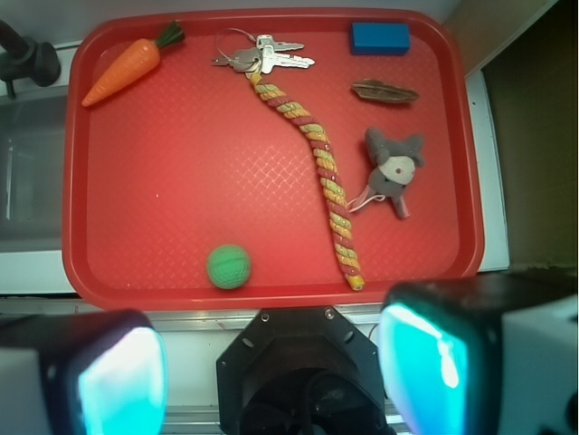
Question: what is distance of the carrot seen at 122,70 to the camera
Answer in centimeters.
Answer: around 27.8 cm

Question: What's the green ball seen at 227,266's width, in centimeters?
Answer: around 3.7 cm

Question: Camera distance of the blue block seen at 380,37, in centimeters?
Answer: around 29.1 cm

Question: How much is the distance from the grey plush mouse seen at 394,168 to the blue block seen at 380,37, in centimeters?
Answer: around 14.4 cm

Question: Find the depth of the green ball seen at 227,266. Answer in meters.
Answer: around 0.244 m

